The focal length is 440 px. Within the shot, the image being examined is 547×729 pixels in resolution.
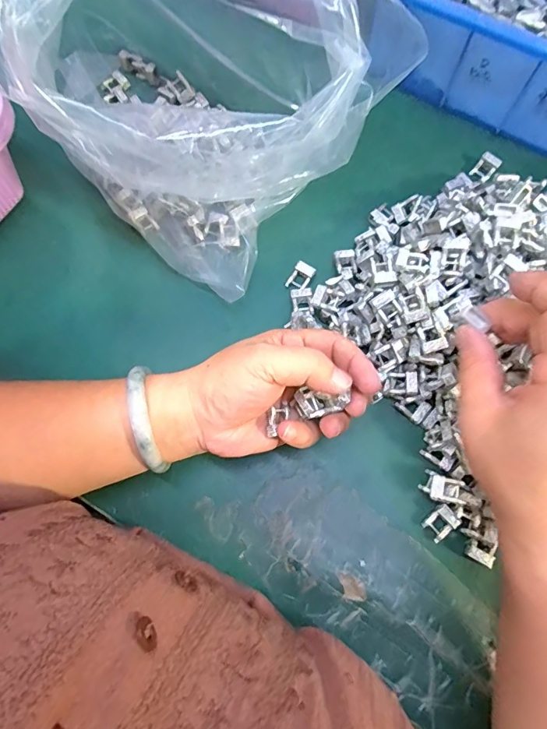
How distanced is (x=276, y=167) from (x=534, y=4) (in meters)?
0.332

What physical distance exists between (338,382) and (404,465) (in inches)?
4.38

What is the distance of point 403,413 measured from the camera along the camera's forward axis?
32.0 cm

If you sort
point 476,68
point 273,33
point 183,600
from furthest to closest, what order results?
1. point 476,68
2. point 273,33
3. point 183,600

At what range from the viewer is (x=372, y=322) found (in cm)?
32.2

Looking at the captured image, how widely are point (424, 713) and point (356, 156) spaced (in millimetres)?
421

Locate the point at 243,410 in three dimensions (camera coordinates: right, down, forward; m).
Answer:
(-0.017, 0.025, 0.243)

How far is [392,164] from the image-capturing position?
0.388 meters

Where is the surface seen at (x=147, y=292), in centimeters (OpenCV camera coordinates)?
(-10.2, -5.9, 35.7)

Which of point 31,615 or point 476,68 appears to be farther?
point 476,68

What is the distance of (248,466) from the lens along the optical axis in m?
0.315

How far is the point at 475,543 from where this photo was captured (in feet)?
0.970

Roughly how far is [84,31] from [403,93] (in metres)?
0.290

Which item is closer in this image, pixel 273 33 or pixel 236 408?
pixel 236 408

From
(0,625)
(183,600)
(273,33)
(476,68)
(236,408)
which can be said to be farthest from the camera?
(476,68)

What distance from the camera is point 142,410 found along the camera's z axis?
0.252 meters

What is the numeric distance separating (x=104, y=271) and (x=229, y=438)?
191mm

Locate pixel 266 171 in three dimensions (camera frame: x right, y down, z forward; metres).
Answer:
(-0.005, -0.138, 0.313)

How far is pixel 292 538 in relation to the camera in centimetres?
30.0

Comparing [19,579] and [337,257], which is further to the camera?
[337,257]

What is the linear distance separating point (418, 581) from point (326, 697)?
126 millimetres

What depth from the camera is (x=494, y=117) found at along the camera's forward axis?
381 millimetres

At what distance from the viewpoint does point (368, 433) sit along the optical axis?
32.1 centimetres
